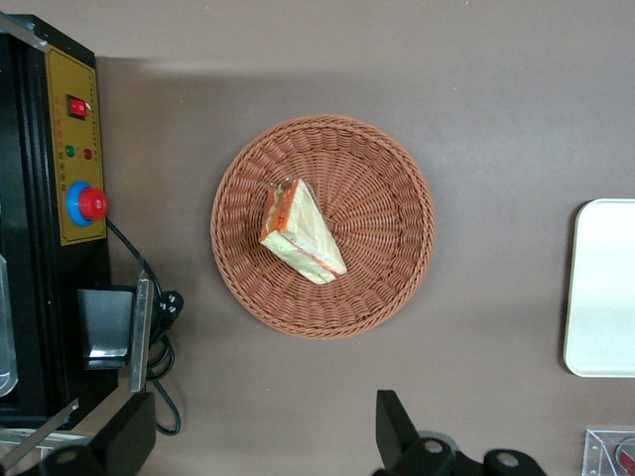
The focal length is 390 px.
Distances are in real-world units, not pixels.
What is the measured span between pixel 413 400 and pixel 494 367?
132 millimetres

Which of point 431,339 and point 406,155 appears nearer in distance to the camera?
point 406,155

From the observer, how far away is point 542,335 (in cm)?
57.0

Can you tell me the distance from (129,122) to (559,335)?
0.70 m

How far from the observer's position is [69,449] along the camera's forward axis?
0.10 metres

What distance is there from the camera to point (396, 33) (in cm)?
52.3

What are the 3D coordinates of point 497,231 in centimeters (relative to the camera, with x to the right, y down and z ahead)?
(25.6, -1.6, 55.3)

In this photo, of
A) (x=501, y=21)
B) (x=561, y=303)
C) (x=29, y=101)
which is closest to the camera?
(x=29, y=101)

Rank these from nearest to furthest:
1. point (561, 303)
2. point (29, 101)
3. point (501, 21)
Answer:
1. point (29, 101)
2. point (501, 21)
3. point (561, 303)

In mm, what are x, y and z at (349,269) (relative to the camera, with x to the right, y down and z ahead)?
(42, 37, 545)

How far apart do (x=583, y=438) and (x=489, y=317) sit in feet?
0.80

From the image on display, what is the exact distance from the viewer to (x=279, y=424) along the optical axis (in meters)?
0.59

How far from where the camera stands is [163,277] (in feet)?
1.85

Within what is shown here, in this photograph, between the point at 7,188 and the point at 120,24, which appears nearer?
the point at 7,188

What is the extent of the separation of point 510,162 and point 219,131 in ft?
1.35

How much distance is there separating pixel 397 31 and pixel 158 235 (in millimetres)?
442

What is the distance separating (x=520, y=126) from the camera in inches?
21.08

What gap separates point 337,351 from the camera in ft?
1.89

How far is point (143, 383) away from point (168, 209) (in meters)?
0.24

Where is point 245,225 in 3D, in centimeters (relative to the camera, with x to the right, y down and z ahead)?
(-10.5, -2.4, 54.3)

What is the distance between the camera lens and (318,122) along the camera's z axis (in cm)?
48.3

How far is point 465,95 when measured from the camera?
532 mm

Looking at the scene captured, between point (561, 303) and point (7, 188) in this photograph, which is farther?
point (561, 303)
